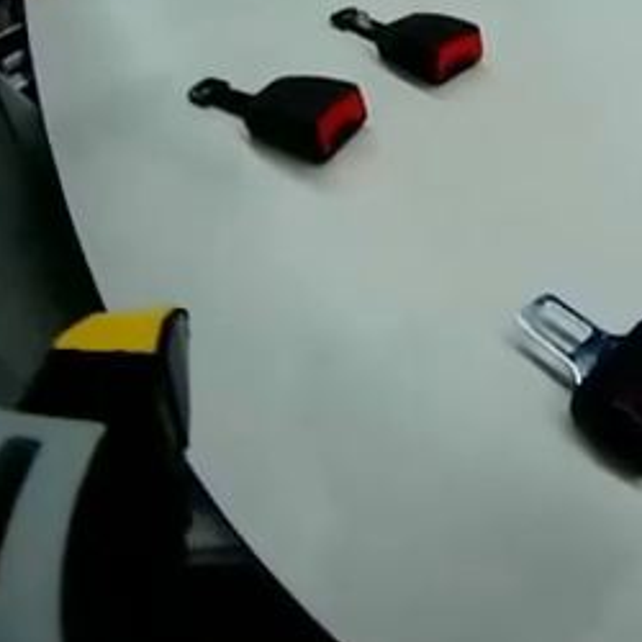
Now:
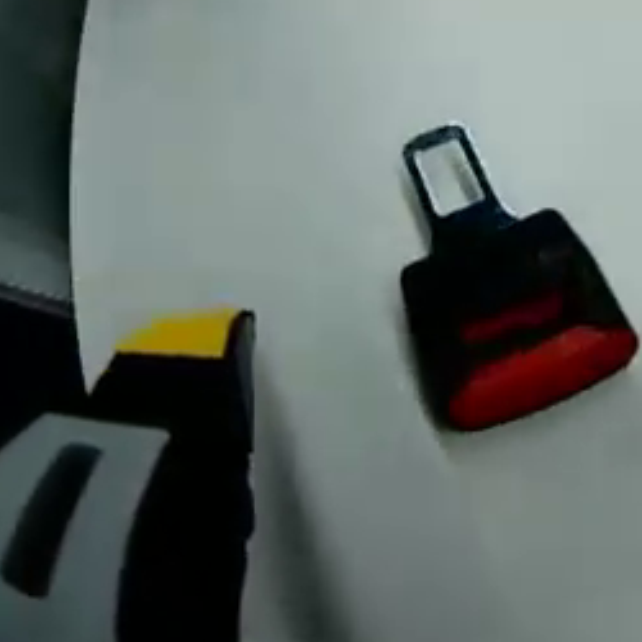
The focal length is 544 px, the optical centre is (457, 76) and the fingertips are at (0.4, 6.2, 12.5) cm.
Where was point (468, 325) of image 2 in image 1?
[640, 400]
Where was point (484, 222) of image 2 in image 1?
[604, 343]
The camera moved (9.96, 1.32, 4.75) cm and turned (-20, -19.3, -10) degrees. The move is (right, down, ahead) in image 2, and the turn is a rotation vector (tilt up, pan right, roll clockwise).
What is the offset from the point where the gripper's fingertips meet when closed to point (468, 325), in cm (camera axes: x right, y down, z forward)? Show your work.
Same point in image 1: (640, 400)
Lens distortion: too large to triangulate
Depth ≈ 11.0 cm
Right of the camera ≈ 0.2 cm
Down from the camera ≈ 5.4 cm
From the fingertips = (right, down, depth) − fingertips = (0.2, 5.4, 11.0) − (0.4, 6.2, 12.5) = (-0.2, -0.8, -1.5) cm
Is that point where the fingertips would close? yes
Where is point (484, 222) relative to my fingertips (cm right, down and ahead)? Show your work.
Same point in image 1: (604, 343)
Lens distortion: noticeable, but triangulation still works here
Corrected for the turn = (604, 343) rotated by (20, 19.3, 10) degrees = (761, 192)
Shift in x = 761 − 484 = 277 px
Pixels from centre = 761 − 457 = 304 px
Depth = (focal length × move right − pixels from centre × move ahead) / shift = (544 × 9.96 − 304 × 4.75) / 277 = (5418.24 − 1444) / 277 = 3974.24 / 277 = 14.3 cm
Right of the camera = (x − centre x) × depth / focal length = (484 − 457) × 14.3 / 544 = 0.7 cm
Down from the camera = (y − centre y) × depth / focal length = (222 − 76) × 14.3 / 544 = 3.8 cm
From the fingertips = (right, down, depth) − fingertips = (0.7, 3.8, 14.3) − (0.4, 6.2, 12.5) = (0.3, -2.4, 1.8) cm
Is that point where the fingertips would close? no
